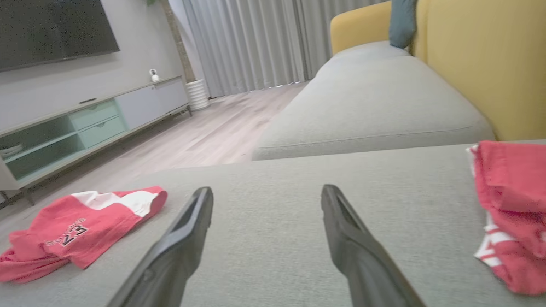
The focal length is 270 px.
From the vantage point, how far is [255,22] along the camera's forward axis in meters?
3.729

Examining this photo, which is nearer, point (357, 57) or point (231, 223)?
point (231, 223)

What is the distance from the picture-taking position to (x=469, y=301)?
0.175 metres

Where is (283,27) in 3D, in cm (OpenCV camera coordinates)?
(12.8, -165.2, 364.3)

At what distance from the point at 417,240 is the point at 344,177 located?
5.52 inches

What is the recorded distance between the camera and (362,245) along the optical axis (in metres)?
0.076

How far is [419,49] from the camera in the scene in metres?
1.509

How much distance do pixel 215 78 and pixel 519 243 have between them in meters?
4.371

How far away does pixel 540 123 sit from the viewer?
0.466m

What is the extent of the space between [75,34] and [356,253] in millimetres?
3024

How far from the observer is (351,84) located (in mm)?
966

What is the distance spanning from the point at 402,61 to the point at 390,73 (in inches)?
13.06

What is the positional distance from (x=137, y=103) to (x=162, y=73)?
0.943 meters

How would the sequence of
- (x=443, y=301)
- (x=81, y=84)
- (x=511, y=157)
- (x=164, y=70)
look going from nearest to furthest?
(x=443, y=301) → (x=511, y=157) → (x=81, y=84) → (x=164, y=70)

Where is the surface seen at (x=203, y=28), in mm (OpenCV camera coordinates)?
(-1012, -1813, 3982)

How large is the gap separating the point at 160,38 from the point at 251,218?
11.925 ft

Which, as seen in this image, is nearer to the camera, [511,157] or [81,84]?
[511,157]

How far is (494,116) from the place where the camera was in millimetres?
585

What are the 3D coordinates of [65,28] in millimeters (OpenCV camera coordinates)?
(-1742, -1055, 2227)

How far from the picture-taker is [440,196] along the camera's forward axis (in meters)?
0.279

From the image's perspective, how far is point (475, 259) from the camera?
201mm

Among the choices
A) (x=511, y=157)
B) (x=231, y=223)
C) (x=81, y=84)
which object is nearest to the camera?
(x=511, y=157)

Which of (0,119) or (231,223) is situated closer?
(231,223)
